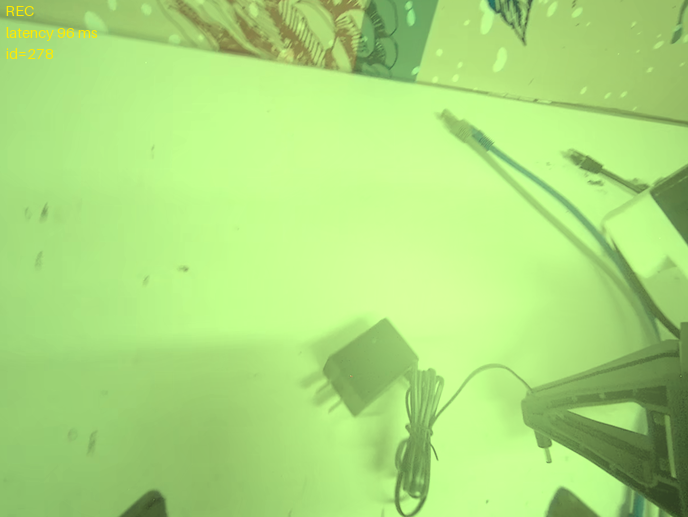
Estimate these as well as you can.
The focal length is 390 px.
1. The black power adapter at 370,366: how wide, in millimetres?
about 35 mm
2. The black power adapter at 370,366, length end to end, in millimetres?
about 54 mm
